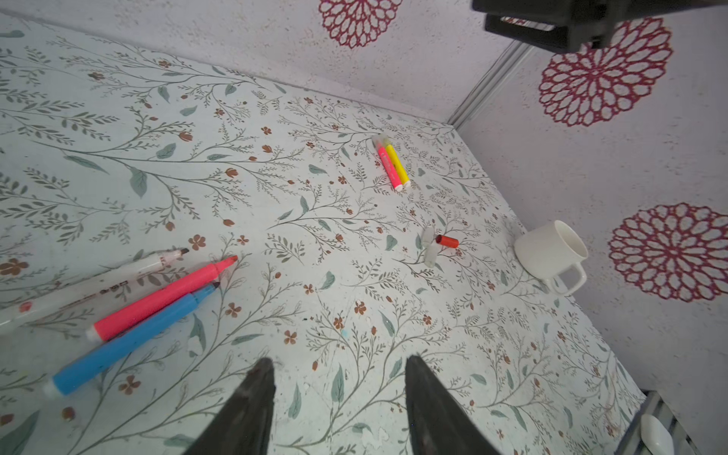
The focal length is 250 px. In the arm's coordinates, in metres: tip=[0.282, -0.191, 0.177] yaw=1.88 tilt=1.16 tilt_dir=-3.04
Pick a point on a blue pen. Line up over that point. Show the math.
Blue pen: at (110, 353)
Spot straight below the gripper: (254, 408)
Error right in the picture ~ -0.112 m
Error up in the picture ~ 0.030 m
Picture right, in the arm's axes = (cos(yaw), sin(yaw)) = (cos(1.88), sin(1.88)) = (-0.304, 0.953)
Picture up, in the arm's axes = (-sin(yaw), cos(yaw)) = (-0.953, -0.304)
Move = error right * picture right + error up * picture up = -0.112 * (-0.304, 0.953) + 0.030 * (-0.953, -0.304) = (0.005, -0.116) m
Goal = tip + move = (0.282, -0.191) + (0.005, -0.116) = (0.287, -0.307) m
Distance to move = sqrt(0.005**2 + (-0.116)**2) = 0.116 m
Lined up before the move (within 0.02 m)? 0.116 >= 0.02, so no
